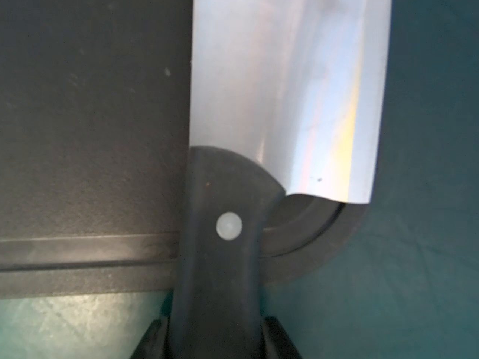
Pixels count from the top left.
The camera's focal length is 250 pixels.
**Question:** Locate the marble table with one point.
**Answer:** This photo doesn't show any marble table.

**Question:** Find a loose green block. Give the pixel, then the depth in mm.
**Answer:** No loose green block in view, so I can't say.

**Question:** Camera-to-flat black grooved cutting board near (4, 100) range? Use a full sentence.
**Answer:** Looking through the camera, the flat black grooved cutting board near (4, 100) is about 86 millimeters away.

